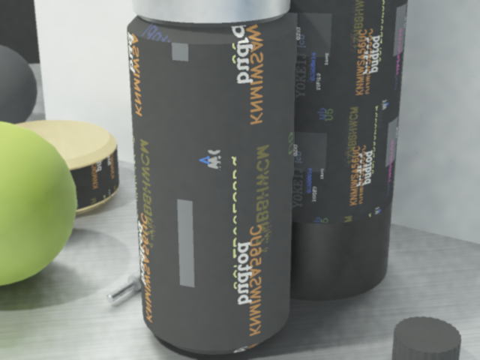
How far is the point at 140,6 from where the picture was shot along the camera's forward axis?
298mm

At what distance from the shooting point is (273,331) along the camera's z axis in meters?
0.345

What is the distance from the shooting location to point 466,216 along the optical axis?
1.430 ft

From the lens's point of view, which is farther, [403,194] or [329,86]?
[403,194]

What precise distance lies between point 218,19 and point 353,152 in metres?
0.101

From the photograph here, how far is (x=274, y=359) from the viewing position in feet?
1.114

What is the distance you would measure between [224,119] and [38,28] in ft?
0.980

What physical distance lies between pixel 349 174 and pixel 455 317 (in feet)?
0.269

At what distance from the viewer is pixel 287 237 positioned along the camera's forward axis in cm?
33.9

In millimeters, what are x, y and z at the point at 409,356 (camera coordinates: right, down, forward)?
(67, 70, 323)

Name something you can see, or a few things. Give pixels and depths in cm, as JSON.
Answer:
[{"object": "cap", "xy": [425, 340], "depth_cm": 32.7}]

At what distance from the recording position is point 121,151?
21.71 inches

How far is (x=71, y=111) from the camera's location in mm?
563

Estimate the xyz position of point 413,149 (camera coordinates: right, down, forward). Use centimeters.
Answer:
(9.3, -1.6, 43.9)

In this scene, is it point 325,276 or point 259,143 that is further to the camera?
point 325,276

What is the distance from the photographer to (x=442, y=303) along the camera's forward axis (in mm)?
381

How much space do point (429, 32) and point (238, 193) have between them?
6.40 inches

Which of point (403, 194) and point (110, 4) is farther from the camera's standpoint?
point (110, 4)
